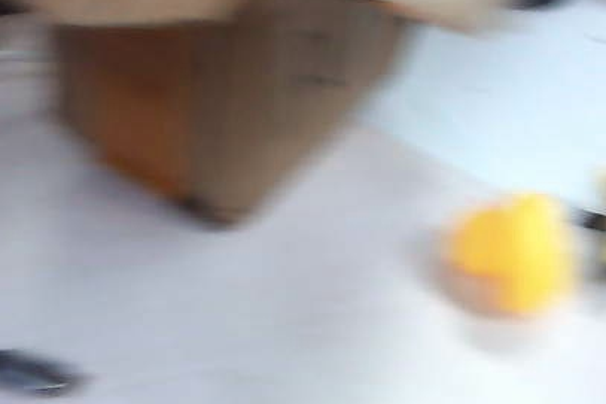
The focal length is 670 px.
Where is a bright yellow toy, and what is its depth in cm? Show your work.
Location: (515, 242)
Opposite edges: (494, 206), (536, 310)
Size in pixels = sqrt((536 - 494)**2 + (310 - 206)**2) = 112 px
True size ~ 4.3 cm
Distance = focal length * true size / size in pixels = 670 * 4.3 / 112 = 25.7 cm
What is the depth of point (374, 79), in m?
0.368
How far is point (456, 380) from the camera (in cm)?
24.1
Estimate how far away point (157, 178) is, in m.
0.287
